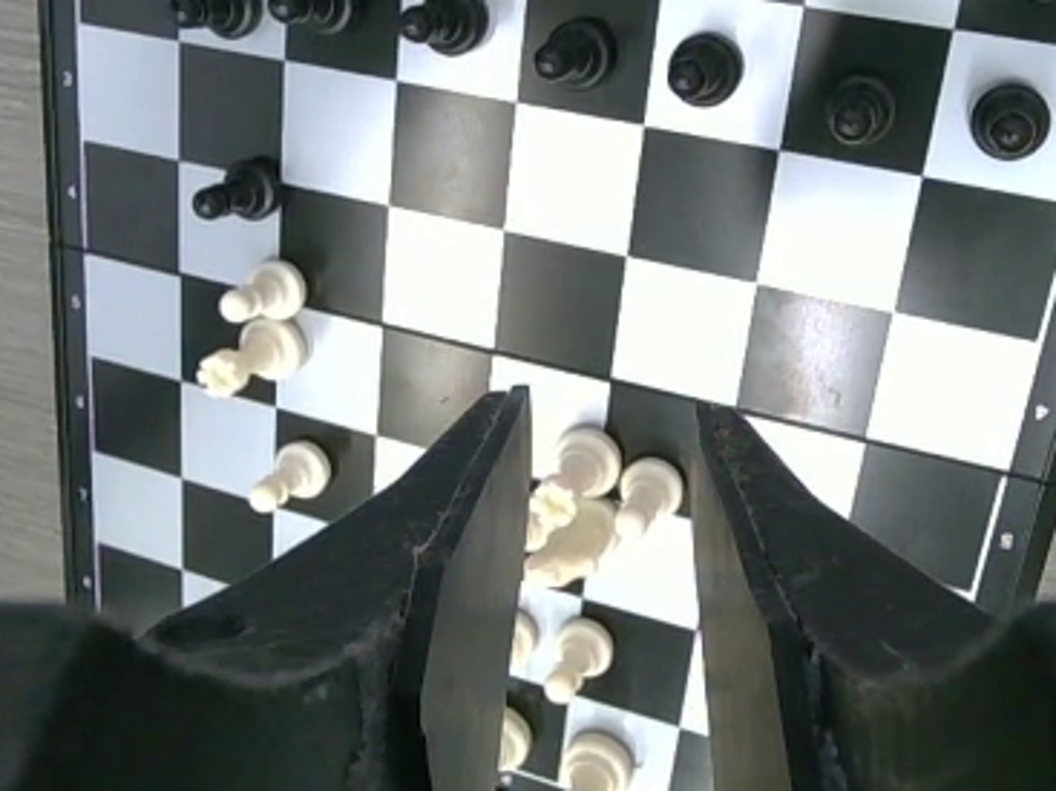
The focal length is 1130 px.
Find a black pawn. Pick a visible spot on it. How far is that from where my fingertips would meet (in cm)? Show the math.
Where the fingertips would meet: at (604, 428), depth ≈ 14.9 cm
Black pawn: at (709, 64), depth ≈ 24.2 cm
Forward = object depth − fingertip depth = 24.2 − 14.9 = 9.3 cm
Right of the fingertips ≈ 2.1 cm
Down from the fingertips ≈ -6.7 cm
Distance = √(forward² + right² + down²) = √(9.3² + 2.1² + (-6.7)²) = 11.7 cm
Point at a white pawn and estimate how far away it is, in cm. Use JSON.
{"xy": [599, 766], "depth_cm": 30.5}
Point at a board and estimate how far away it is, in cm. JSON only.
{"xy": [625, 251], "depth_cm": 26.8}
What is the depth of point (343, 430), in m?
0.307
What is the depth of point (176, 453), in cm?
32.9
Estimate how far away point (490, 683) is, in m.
0.116
